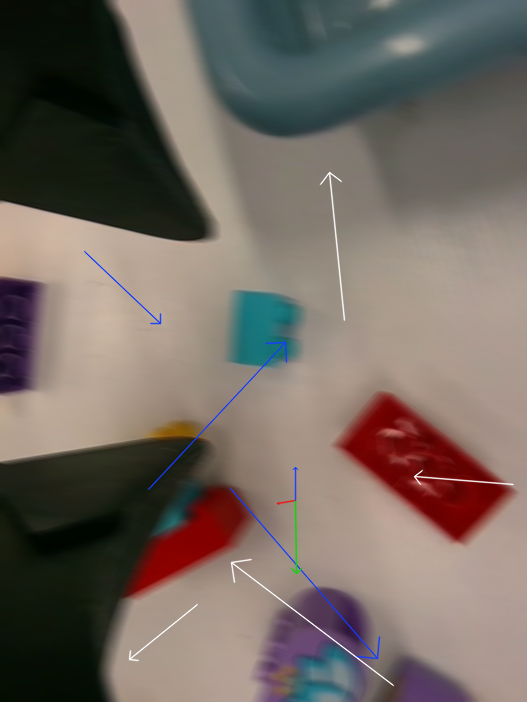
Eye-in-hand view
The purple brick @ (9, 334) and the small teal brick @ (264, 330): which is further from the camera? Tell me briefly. The purple brick, I'd say.
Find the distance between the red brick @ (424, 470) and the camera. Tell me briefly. 18.7 centimetres from the camera.
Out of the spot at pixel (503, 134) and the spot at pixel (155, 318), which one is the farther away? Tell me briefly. Looks like the spot at pixel (155, 318).
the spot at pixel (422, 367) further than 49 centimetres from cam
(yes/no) no
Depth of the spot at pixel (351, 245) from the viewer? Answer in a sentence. The camera is 20.9 centimetres from the spot at pixel (351, 245).
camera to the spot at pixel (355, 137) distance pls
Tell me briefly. Approximately 20.6 centimetres.
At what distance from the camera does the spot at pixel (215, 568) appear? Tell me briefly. 23.4 centimetres, roughly.
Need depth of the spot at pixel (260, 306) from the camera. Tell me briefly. Approximately 19.0 centimetres.
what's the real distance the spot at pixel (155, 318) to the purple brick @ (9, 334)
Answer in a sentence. They're about 8.2 centimetres apart.
